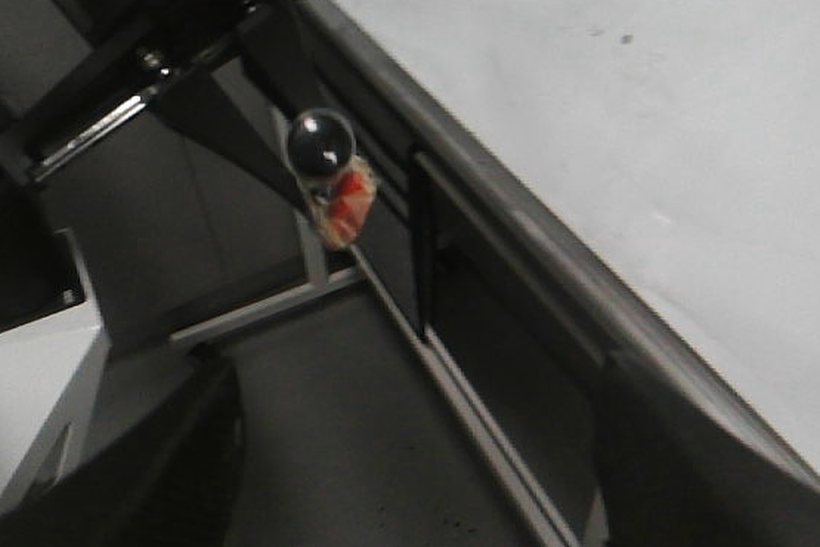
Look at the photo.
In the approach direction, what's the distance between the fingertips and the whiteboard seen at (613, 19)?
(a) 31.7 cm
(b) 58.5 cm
(a)
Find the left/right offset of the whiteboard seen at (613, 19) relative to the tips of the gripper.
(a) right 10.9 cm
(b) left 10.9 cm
(a)
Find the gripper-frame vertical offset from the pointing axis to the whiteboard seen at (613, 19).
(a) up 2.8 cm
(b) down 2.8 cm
(a)
